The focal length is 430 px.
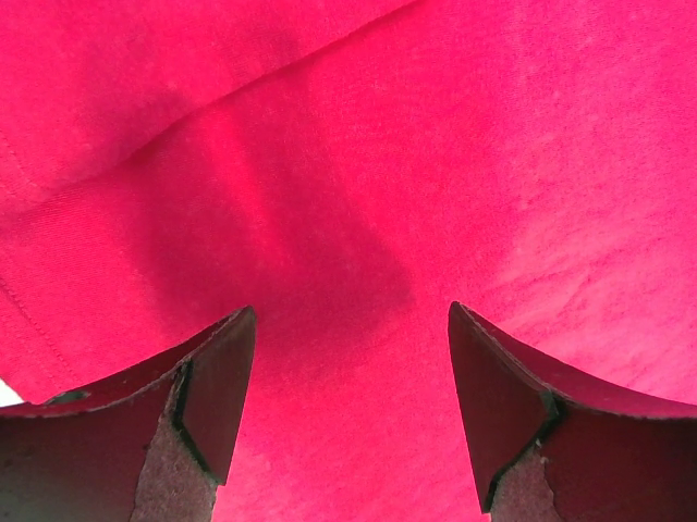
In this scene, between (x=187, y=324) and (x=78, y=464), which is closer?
(x=78, y=464)

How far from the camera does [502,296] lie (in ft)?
0.55

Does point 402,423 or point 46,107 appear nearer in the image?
point 46,107

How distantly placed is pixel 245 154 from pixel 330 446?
0.12 meters

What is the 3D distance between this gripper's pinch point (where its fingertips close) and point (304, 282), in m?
0.02

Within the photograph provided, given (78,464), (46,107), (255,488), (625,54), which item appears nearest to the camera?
(78,464)

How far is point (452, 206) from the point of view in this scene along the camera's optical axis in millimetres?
152

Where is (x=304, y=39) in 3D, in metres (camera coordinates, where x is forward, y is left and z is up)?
(0.126, 0.015, 0.067)

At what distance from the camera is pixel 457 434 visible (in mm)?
189

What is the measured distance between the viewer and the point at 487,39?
0.443 ft

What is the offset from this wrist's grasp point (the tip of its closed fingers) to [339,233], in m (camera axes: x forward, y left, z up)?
(0.000, 0.004, 0.029)

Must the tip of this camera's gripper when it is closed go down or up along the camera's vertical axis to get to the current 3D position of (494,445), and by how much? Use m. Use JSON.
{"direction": "down", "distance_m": 0.025}

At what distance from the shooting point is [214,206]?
140 millimetres

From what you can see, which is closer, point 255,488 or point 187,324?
point 187,324

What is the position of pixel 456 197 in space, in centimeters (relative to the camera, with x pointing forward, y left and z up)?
(15.1, -3.6, 2.3)

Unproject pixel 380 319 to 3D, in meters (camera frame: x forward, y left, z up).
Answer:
(0.163, -0.010, -0.022)

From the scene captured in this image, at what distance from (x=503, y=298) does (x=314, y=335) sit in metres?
0.08

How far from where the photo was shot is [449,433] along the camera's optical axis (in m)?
0.19

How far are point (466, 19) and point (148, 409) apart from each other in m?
0.14

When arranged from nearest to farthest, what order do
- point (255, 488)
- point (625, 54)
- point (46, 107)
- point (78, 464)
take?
point (78, 464) → point (46, 107) → point (625, 54) → point (255, 488)

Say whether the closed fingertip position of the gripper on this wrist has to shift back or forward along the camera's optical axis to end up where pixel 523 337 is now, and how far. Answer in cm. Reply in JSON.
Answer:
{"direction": "forward", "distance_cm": 2.7}

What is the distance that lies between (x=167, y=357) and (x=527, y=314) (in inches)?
5.35

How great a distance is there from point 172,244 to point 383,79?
8.7 centimetres

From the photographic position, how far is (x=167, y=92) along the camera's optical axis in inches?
4.95

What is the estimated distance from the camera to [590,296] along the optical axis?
0.573 ft

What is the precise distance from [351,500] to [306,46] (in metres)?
0.19

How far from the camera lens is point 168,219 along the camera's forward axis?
13.9 centimetres
